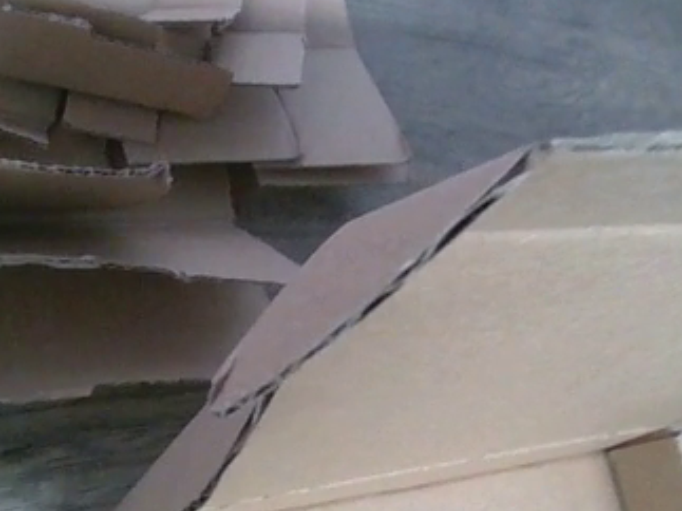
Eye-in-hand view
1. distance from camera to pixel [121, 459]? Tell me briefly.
From the lens, pixel [121, 459] is about 8.8 inches away.
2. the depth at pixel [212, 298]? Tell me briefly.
The z-distance from the camera to pixel [212, 298] is 9.1 inches.
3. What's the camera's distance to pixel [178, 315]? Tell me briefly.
Measured from the camera, pixel [178, 315] is 8.7 inches away.
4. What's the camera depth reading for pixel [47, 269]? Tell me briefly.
The distance between the lens and pixel [47, 269] is 8.4 inches.
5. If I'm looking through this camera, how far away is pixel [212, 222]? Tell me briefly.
Pixel [212, 222] is at a depth of 10.0 inches.
